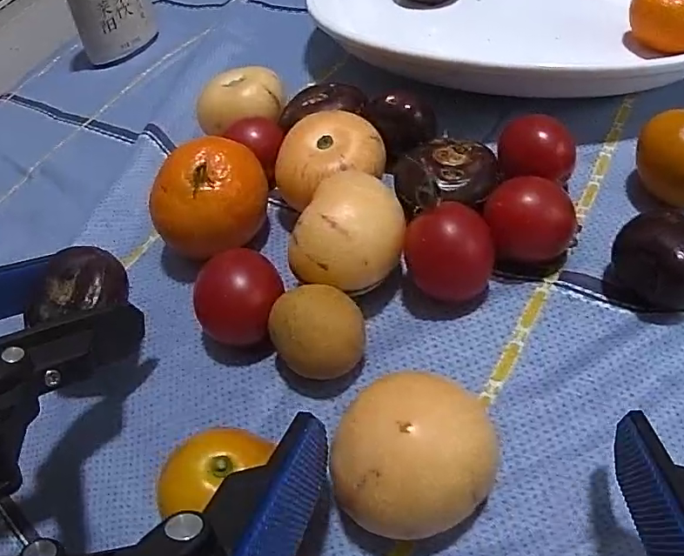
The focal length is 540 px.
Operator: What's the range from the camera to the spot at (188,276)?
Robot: around 8.1 inches
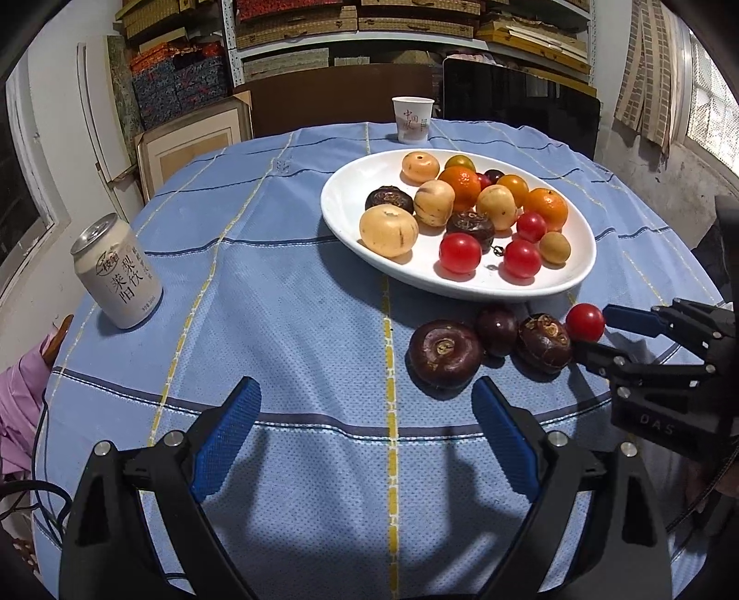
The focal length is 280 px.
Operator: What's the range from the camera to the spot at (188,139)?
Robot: around 37.7 inches
